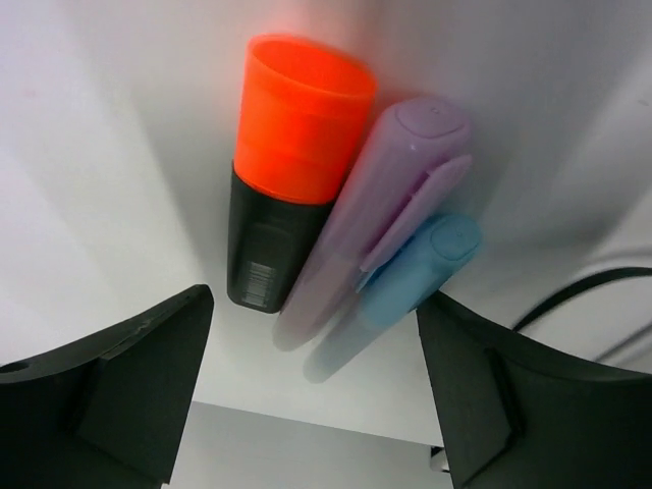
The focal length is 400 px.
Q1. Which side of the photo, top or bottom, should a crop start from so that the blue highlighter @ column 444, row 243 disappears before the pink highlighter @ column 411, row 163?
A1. bottom

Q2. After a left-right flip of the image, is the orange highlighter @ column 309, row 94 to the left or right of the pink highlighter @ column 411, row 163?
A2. right

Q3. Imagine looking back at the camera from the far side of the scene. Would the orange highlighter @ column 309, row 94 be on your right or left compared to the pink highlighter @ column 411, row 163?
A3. right

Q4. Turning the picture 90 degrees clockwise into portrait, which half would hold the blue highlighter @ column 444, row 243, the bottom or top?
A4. bottom

